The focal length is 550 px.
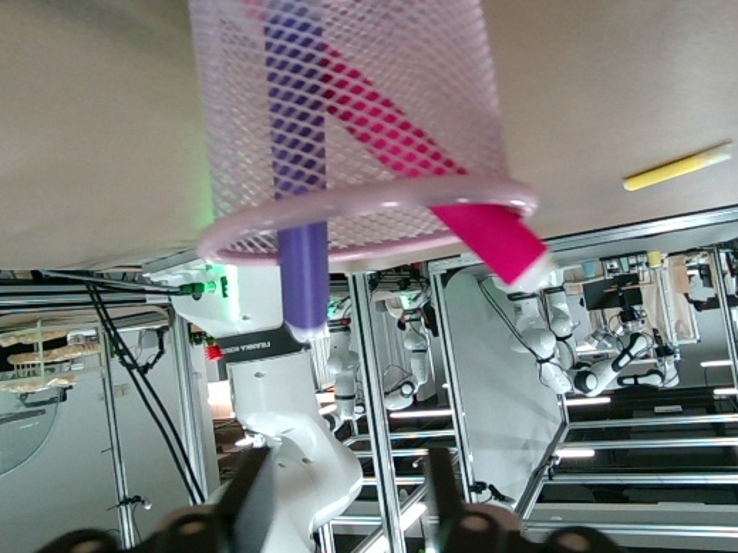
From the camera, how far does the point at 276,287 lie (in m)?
0.730

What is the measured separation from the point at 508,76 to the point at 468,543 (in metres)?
0.251

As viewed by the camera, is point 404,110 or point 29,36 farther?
point 29,36

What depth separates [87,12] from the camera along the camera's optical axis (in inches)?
7.33

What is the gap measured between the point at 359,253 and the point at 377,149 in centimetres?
6.5

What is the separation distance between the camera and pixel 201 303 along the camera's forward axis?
0.750m

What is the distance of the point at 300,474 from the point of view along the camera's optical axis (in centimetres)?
73.6

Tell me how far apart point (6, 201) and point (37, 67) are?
0.214 metres

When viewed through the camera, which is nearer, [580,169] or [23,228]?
[23,228]

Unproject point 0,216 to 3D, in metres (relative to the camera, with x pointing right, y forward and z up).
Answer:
(-0.282, 0.425, 0.046)

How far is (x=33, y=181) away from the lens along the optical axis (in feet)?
1.162

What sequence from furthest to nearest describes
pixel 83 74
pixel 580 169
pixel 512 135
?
1. pixel 580 169
2. pixel 512 135
3. pixel 83 74

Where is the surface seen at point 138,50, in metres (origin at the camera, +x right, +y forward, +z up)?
(-0.090, 0.214, 0.088)

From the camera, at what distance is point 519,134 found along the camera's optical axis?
41.0 cm

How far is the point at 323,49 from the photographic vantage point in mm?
117

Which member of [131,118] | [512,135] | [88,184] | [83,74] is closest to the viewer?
[83,74]

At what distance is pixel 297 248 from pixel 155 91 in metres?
0.164

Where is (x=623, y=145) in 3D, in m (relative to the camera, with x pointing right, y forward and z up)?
(0.232, 0.492, 0.119)

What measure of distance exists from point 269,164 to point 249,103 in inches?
0.61

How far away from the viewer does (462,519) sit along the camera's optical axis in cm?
11.7

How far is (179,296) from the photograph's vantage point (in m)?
0.776

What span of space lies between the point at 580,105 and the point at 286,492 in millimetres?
579

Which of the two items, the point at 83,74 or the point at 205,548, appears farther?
the point at 83,74
